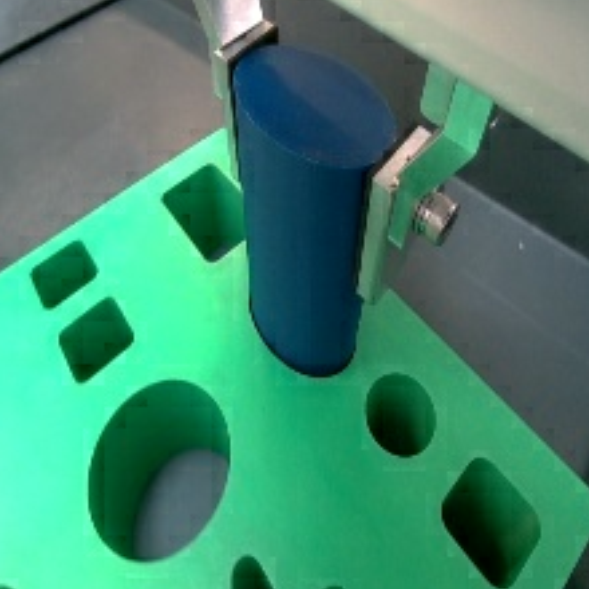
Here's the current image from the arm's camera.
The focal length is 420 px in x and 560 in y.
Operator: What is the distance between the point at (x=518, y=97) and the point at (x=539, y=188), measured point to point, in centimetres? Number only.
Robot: 22
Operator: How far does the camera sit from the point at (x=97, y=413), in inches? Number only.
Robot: 6
